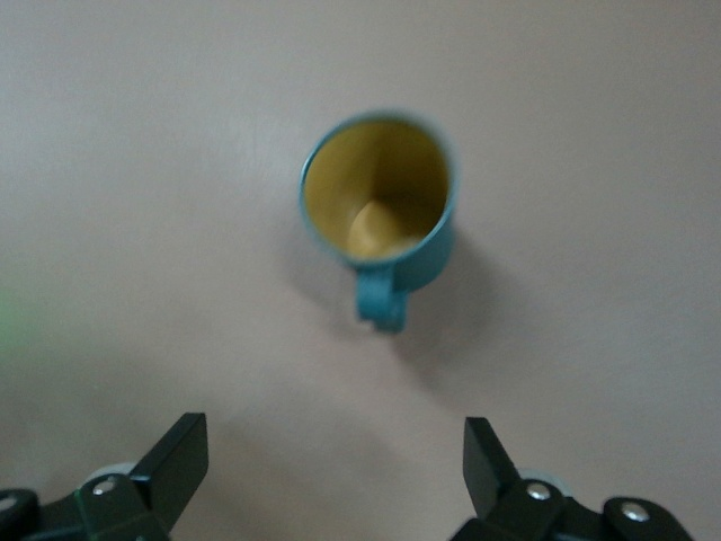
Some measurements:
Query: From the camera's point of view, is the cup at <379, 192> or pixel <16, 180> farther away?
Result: Pixel <16, 180> is the more distant one.
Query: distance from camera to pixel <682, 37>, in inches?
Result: It's 12.0in away.
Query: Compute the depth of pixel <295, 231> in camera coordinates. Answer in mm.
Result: The depth is 330mm.
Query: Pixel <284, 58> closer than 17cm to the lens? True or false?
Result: false
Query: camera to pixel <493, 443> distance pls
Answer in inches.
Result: I'd estimate 5.0in.
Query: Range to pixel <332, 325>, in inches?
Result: Depth: 12.1in.
